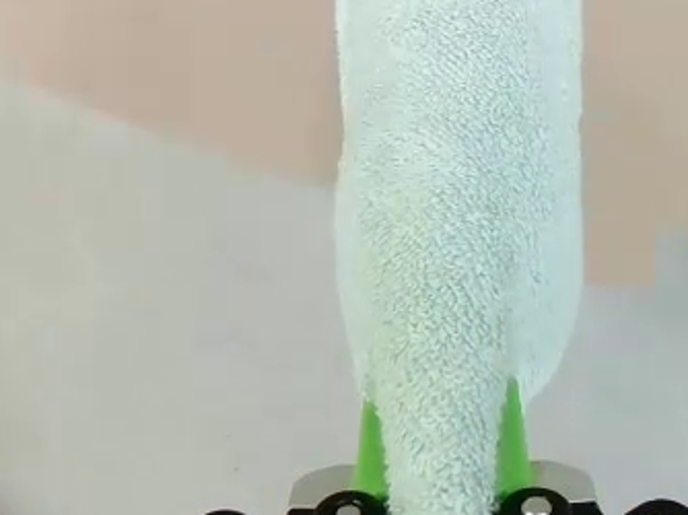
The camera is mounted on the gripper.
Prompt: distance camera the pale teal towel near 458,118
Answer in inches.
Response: 5.6

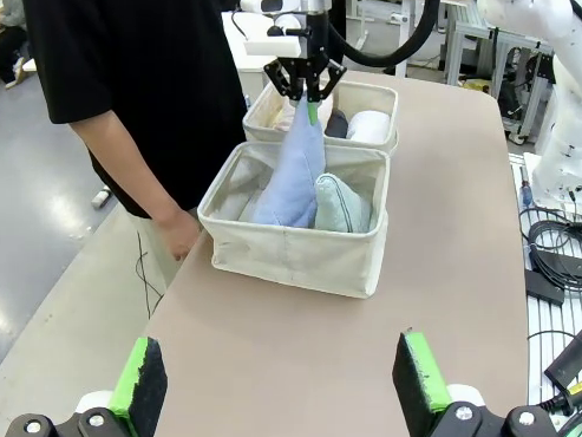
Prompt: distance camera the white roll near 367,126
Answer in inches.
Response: 33.6

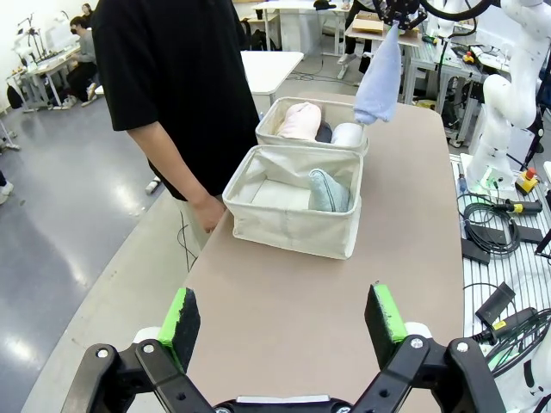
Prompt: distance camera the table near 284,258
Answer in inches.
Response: 26.6

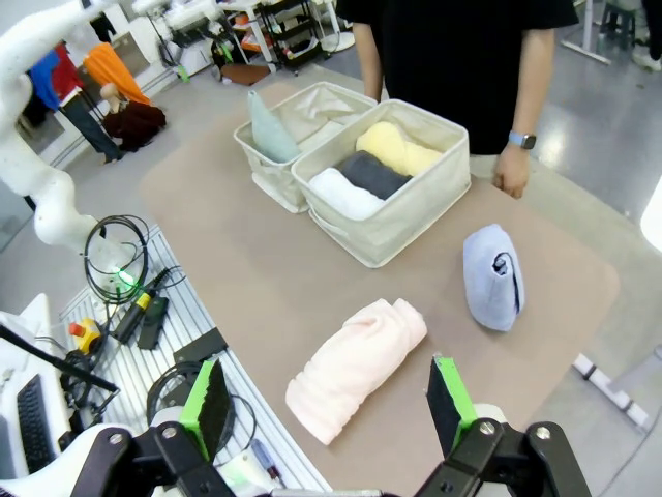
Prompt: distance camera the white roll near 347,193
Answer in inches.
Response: 26.7

